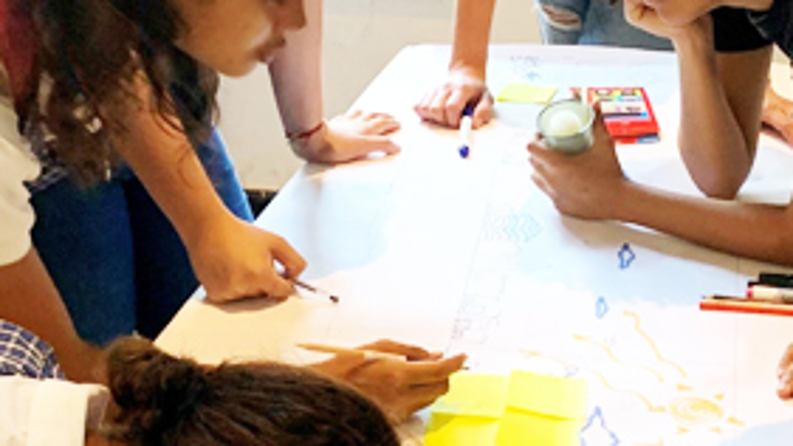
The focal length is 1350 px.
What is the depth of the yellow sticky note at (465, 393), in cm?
117.0
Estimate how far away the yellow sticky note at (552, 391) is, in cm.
117.1
